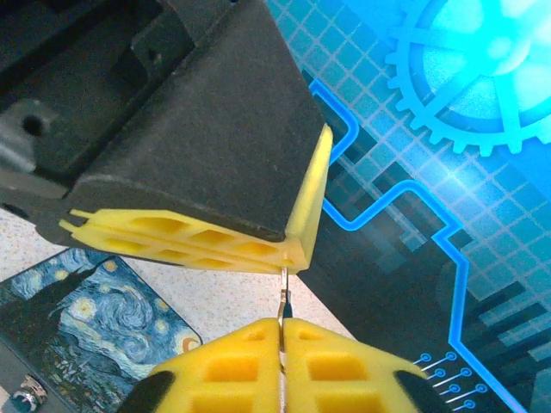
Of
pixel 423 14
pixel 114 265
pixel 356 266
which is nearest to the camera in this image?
pixel 114 265

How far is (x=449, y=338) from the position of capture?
0.590 metres

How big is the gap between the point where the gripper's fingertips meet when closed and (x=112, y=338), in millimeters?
281

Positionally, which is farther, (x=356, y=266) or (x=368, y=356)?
(x=356, y=266)

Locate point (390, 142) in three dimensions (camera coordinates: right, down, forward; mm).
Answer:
(184, -110, 545)

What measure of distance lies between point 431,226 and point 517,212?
0.120m

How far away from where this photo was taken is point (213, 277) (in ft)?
1.770

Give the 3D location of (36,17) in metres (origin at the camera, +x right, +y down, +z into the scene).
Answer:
(-0.034, -0.027, 0.048)

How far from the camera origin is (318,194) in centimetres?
8.4

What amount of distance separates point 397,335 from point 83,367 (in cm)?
53.2

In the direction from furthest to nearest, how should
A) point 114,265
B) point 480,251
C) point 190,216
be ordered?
1. point 480,251
2. point 114,265
3. point 190,216

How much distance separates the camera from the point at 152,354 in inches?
12.78

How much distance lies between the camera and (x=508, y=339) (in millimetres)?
549

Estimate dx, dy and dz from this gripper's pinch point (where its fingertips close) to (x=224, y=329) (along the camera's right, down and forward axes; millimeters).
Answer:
(-78, 138, 395)

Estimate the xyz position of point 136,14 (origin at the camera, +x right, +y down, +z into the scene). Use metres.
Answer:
(-0.026, -0.036, 0.061)

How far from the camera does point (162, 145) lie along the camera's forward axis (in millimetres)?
54

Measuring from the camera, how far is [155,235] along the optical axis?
0.072 meters

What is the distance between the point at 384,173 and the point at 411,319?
0.273 metres

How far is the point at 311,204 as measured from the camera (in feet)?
0.258

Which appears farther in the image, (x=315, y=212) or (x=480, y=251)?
(x=480, y=251)

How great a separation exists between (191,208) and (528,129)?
0.553 metres

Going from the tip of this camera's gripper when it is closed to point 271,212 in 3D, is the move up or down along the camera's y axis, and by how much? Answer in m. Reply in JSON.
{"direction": "up", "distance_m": 0.034}

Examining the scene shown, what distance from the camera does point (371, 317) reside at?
64.0 cm

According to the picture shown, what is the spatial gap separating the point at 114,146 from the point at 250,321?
0.511m

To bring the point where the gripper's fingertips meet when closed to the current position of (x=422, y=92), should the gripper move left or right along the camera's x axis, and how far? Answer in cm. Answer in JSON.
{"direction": "right", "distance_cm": 21.9}

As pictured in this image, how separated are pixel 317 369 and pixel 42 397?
30.2cm
